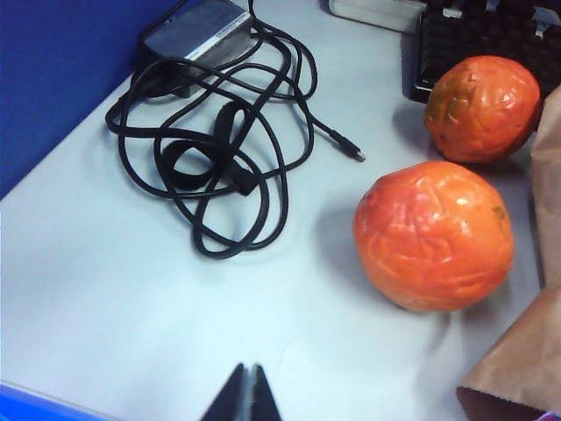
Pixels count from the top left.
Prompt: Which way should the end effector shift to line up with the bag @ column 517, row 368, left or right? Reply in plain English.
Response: Relative to my fingers, the bag @ column 517, row 368 is on my right.

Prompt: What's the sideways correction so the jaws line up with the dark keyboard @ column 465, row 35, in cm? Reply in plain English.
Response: The lateral move that lines the hand up with the dark keyboard @ column 465, row 35 is 17 cm to the right.

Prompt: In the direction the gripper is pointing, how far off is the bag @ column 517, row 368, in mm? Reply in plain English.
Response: Along where the gripper points, the separation between its tips and the bag @ column 517, row 368 is 45 mm.

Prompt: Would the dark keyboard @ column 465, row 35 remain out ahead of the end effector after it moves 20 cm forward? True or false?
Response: true

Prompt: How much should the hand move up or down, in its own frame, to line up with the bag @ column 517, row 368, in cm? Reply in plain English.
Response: The up/down move of the end effector in its own frame that lines it up with the bag @ column 517, row 368 is 5 cm down.

